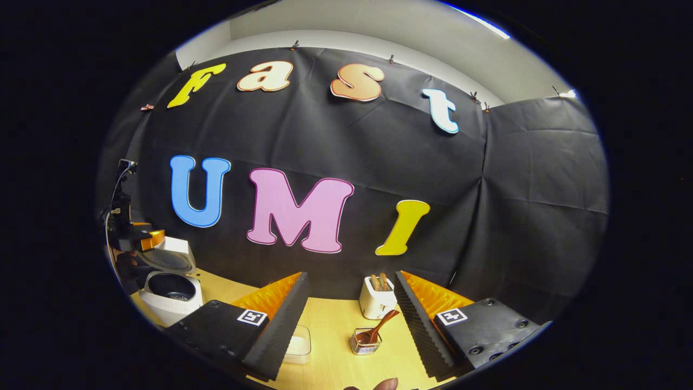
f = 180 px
The range from the camera to point <252, 208> is 53.6 centimeters.
As the crow flies, point <239, 198> to point <444, 133> is 89.7 centimeters.
Along the camera's viewing axis, point <327, 141> is 56.3 centimeters out.
The camera is separated from point <253, 106> by 48.1 centimeters.
Seen from the camera, point <239, 198> lies at a depth of 51.9 centimeters.
